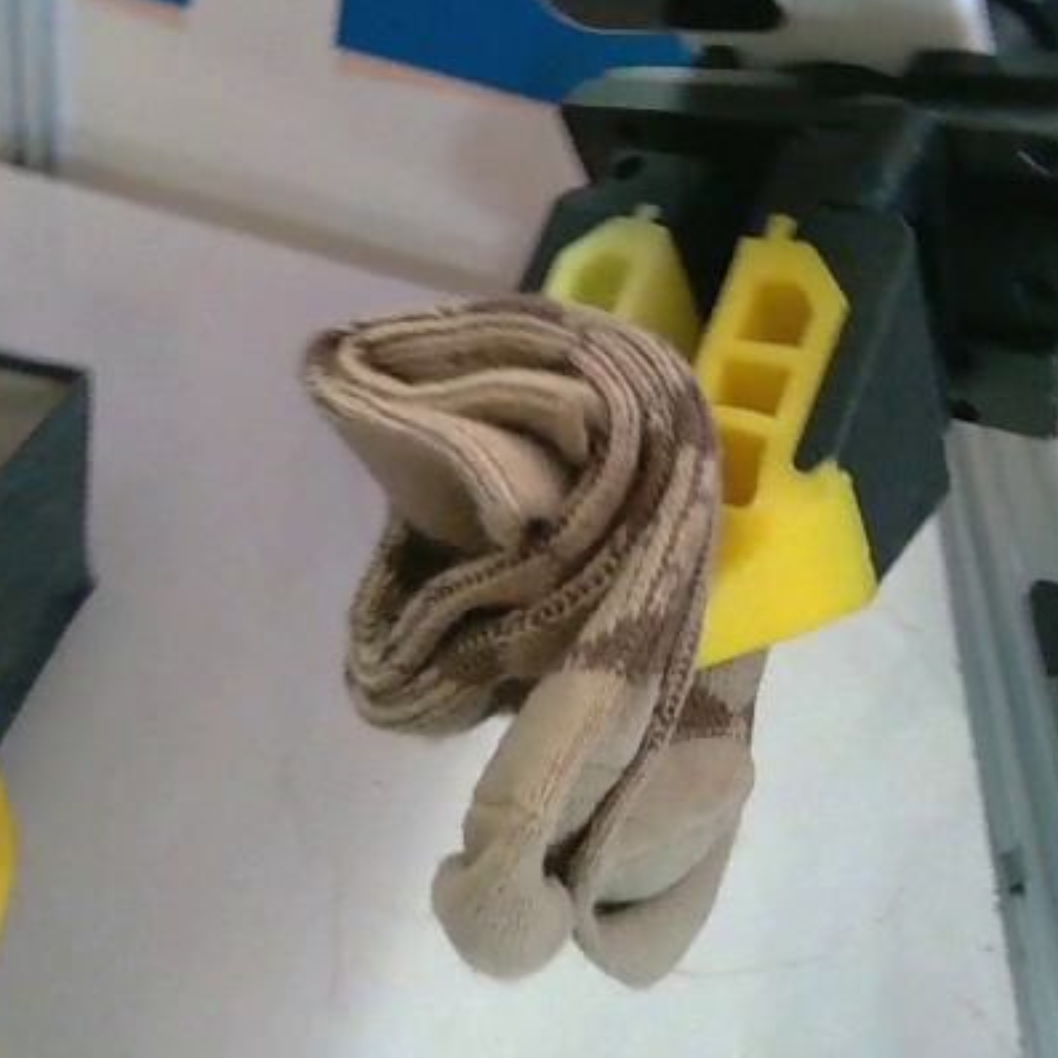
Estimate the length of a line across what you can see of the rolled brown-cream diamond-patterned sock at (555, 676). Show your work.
Physical size ~ 8.5 cm
Opposite edges: (501, 299), (597, 966)
Apparent size = sqrt((597 - 501)**2 + (966 - 299)**2) = 674 px
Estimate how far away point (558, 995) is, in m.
0.326
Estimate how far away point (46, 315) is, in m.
0.598
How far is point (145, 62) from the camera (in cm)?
77.4
